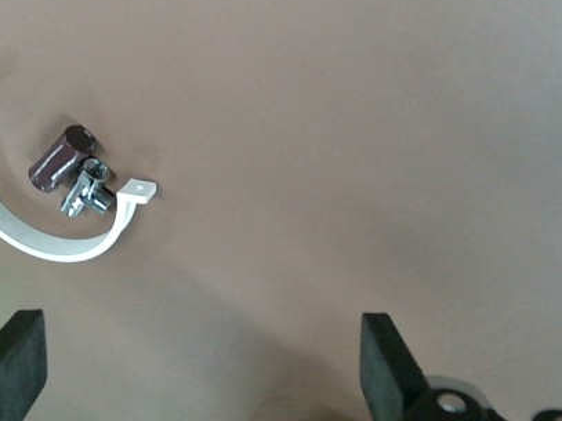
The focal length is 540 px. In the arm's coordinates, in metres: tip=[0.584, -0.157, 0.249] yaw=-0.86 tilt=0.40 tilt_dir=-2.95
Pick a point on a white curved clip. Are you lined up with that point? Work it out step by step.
White curved clip: at (46, 231)
Where the gripper would land: (292, 79)
Gap right in the image: about -0.233 m
Gap up in the image: about -0.165 m
Image right, in the arm's axes = (cos(yaw), sin(yaw)) = (cos(-0.86), sin(-0.86)) = (0.652, -0.758)
Image up, in the arm's axes = (-sin(yaw), cos(yaw)) = (0.758, 0.652)
Move = gap right * image right + gap up * image up = -0.233 * (0.652, -0.758) + (-0.165) * (0.758, 0.652) = (-0.277, 0.069) m
Goal = tip + move = (0.584, -0.157) + (-0.277, 0.069) = (0.307, -0.088) m
Length of the move = sqrt((-0.277)^2 + 0.069^2) = 0.285 m
Lined up (within 0.02 m)? 0.285 >= 0.02, so no
